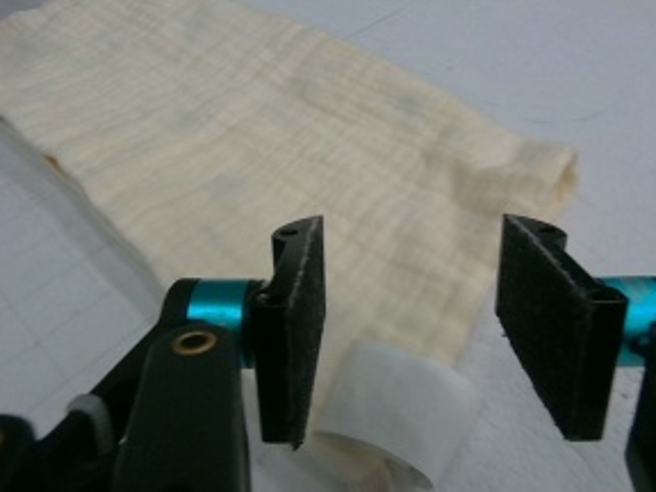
- Estimate how far pixel (488, 228) lies from pixel (124, 53) in the physical scene.
- 21.4 centimetres.
- Estimate how far pixel (140, 60) lies from pixel (288, 99) in the physical scene.
- 8.8 centimetres.
- Estimate how far pixel (443, 379) lies from pixel (534, 242) in the physical scene.
- 7.0 centimetres.
